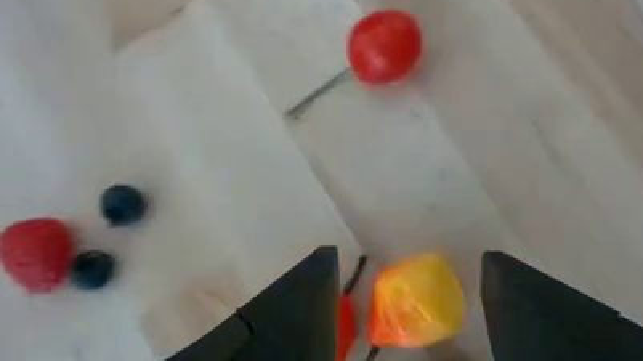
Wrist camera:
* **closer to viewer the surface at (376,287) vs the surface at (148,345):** The surface at (376,287).
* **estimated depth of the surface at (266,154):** 19.0 cm.
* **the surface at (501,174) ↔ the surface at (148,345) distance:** 14.0 cm.
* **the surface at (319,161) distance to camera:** 18.5 cm.
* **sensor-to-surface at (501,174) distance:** 17.0 cm.
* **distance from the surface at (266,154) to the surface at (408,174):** 5.1 cm.
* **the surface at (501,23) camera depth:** 17.4 cm.
